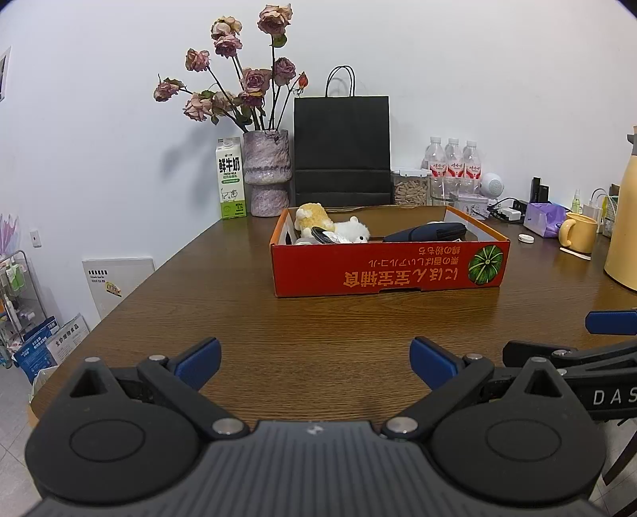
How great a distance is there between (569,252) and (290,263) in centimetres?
62.5

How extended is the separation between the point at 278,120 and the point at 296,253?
0.62m

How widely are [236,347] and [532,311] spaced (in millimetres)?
366

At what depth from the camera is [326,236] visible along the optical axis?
43.7 centimetres

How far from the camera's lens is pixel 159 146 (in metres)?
0.85

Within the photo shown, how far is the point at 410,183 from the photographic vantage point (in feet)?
2.48

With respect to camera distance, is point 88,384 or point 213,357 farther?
point 213,357

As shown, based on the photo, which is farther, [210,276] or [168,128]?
[168,128]

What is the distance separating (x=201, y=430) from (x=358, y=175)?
0.76 metres

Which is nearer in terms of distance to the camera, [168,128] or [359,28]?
[359,28]

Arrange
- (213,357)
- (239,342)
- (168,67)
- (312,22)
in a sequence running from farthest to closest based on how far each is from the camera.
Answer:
(168,67) > (312,22) > (239,342) > (213,357)

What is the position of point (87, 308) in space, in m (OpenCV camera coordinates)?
(-1.117, 0.203, 1.128)

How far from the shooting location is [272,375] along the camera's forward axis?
0.25 m

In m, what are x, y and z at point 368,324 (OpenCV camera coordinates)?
(0.058, 0.064, 0.321)

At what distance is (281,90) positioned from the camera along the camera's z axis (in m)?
0.77

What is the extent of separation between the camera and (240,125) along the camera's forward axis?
0.71 meters

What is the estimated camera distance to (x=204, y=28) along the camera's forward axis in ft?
2.24

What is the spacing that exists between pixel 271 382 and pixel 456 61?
3.239ft

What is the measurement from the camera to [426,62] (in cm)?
70.2

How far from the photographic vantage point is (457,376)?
0.264ft

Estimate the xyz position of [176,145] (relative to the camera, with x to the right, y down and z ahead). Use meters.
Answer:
(-0.461, -0.401, 0.848)

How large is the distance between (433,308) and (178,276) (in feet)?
1.29

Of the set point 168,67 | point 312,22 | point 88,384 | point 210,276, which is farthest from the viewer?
point 168,67
